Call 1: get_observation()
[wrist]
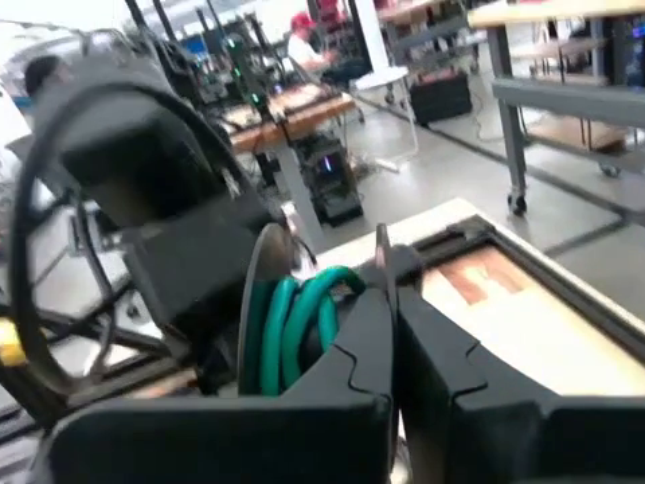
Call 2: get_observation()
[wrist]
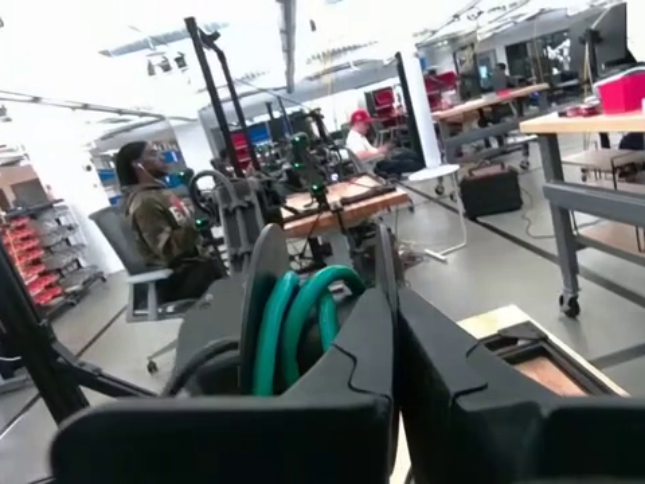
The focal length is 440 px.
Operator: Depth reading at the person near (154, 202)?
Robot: 2.53 metres
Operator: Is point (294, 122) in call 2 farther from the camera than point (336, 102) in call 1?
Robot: Yep
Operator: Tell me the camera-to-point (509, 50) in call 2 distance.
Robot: 5.07 metres
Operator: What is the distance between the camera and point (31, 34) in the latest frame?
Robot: 4.73 metres
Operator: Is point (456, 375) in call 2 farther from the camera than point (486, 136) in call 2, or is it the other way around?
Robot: Point (486, 136) in call 2
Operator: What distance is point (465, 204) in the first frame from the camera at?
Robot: 0.82 metres
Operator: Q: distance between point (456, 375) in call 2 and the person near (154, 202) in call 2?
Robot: 2.66 metres
